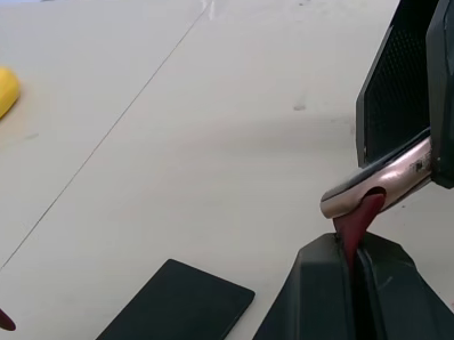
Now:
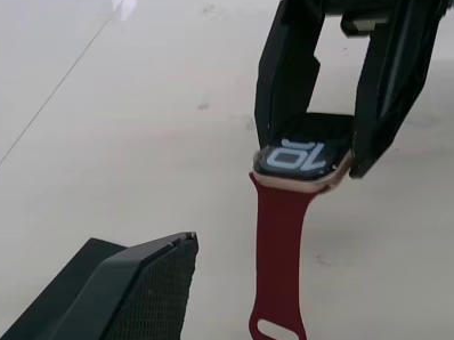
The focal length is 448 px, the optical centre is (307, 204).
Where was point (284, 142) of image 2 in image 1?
moved
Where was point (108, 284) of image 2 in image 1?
on the gripper
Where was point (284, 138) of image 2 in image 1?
moved
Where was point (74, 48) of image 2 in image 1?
[163, 47]
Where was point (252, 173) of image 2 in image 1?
moved
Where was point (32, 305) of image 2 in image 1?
out of view
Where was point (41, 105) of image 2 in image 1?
[126, 106]
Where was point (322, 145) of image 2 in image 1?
moved
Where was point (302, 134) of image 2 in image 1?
moved
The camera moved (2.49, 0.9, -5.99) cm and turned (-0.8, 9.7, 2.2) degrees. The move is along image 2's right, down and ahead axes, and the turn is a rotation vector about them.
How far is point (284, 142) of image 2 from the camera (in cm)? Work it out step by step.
Same point in image 1: it moved, so can't triangulate
Estimated depth ≈ 17.5 cm
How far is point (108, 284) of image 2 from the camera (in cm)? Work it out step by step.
Same point in image 1: it moves with the camera, so can't triangulate
Estimated depth ≈ 7.0 cm
